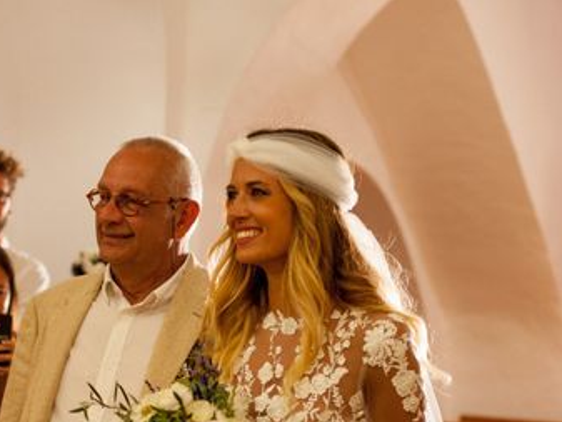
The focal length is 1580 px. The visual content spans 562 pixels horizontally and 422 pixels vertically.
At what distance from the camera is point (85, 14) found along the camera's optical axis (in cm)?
802

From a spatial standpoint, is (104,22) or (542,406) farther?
(542,406)

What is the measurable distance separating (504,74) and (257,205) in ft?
26.4

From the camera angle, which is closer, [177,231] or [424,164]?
[177,231]

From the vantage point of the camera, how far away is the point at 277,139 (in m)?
3.05

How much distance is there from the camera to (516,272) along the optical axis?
1221 centimetres

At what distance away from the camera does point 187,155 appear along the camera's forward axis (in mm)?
3550

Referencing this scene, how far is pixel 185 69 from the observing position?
24.8 ft

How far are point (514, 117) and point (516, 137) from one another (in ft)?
0.48

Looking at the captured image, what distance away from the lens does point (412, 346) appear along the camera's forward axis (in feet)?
9.62

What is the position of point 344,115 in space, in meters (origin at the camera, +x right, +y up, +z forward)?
(0.45, 0.67, 11.19)

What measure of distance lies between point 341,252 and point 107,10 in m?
5.03

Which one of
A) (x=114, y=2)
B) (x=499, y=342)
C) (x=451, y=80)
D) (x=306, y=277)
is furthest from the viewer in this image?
(x=499, y=342)

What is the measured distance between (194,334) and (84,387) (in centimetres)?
28

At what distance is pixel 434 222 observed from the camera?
1216 centimetres

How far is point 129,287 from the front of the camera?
347 cm

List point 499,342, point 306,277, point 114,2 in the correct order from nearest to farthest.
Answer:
point 306,277
point 114,2
point 499,342

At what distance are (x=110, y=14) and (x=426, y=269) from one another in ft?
17.5

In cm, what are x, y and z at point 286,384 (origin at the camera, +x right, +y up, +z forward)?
(1, -32, 295)

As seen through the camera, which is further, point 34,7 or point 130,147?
point 34,7

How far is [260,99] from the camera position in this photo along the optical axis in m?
7.75

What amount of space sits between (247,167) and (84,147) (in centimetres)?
524

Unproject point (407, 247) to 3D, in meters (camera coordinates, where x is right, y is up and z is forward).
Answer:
(0.99, -0.29, 12.37)
